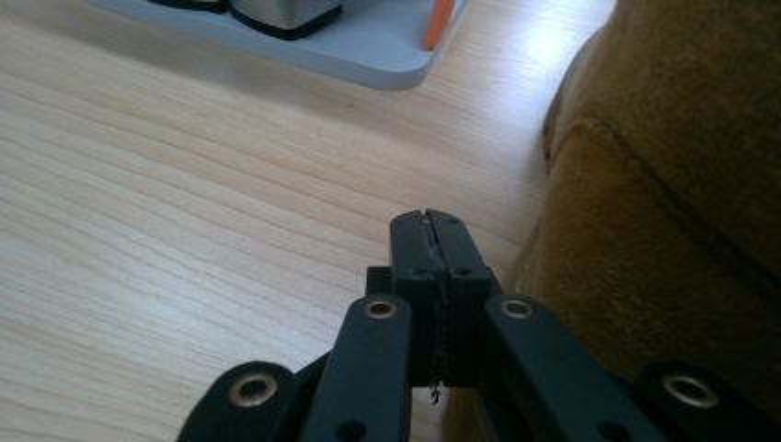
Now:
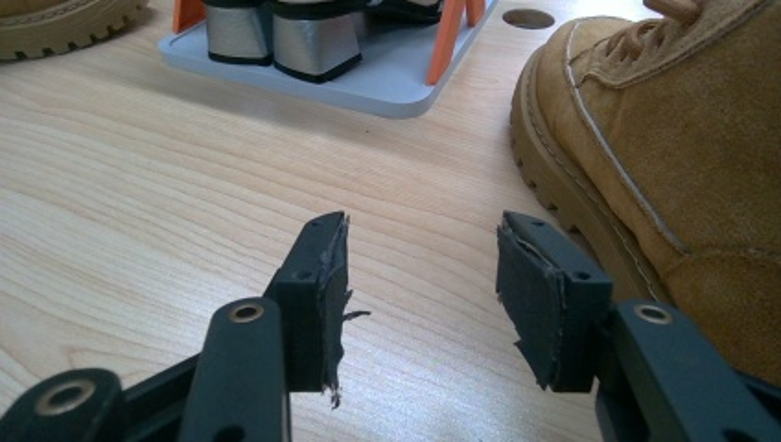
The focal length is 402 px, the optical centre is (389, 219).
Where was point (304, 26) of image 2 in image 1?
out of view
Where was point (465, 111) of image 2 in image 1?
[466, 85]
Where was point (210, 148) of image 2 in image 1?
[148, 119]
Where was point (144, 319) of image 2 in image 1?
[52, 370]
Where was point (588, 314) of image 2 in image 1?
on the gripper
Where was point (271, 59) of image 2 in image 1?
[227, 6]
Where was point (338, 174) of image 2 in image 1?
[317, 160]
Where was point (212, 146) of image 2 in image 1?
[150, 117]
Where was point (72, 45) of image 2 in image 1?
out of view
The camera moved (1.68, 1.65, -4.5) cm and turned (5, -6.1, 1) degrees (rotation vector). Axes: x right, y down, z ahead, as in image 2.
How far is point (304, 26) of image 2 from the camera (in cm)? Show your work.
Match in image 1: out of view, so can't triangulate
Depth by eye ≈ 26.3 cm
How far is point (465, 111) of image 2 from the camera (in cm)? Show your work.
Match in image 1: (466, 85)
Lens distortion: small
Corrected for the turn = (466, 85) rotated by (-5, 6.1, -1) degrees = (507, 118)
Parallax in x = 507 - 465 = 42 px
Pixels from centre = 507 - 389 = 118 px
Depth = (focal length * move right - pixels from centre * move ahead) / parallax = (402 * 1.68 - 118 * (-4.5)) / 42 = (675.36 - (-531)) / 42 = 1206.36 / 42 = 28.7 cm
